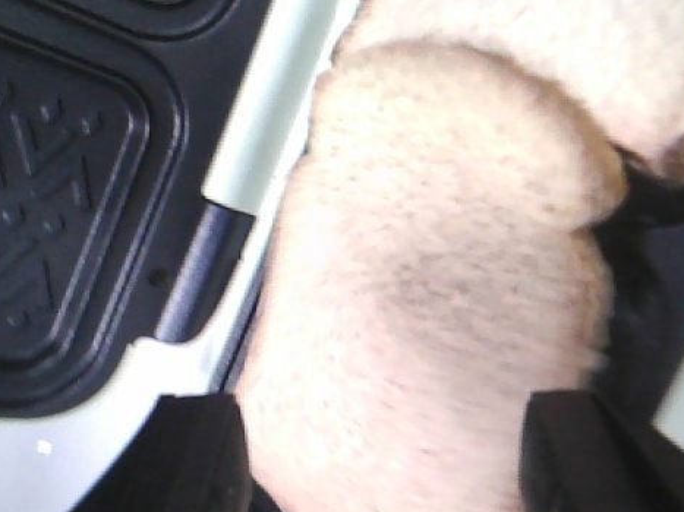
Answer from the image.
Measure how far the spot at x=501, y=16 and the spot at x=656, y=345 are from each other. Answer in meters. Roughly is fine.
It's about 0.09 meters.

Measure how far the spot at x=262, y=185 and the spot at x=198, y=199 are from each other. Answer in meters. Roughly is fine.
It's about 0.02 meters.

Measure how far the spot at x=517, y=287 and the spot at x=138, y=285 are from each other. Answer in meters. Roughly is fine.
It's about 0.13 meters.

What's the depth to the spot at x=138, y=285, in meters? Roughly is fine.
It's roughly 0.24 meters from the lens.

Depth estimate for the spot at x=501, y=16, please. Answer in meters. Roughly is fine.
0.18 meters or so.

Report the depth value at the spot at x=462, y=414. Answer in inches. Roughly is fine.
I'd say 7 inches.

